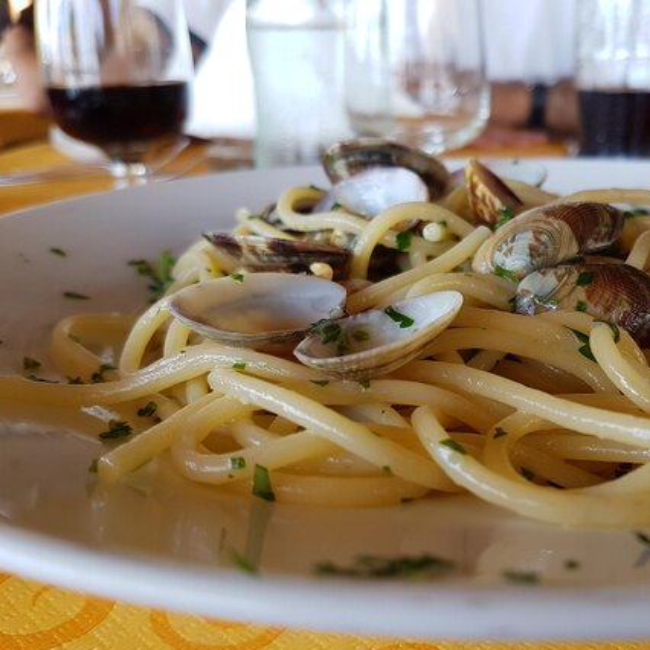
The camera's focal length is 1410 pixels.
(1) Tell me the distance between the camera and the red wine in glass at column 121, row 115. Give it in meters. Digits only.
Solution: 0.750
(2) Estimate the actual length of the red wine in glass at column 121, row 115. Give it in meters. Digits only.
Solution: 0.070
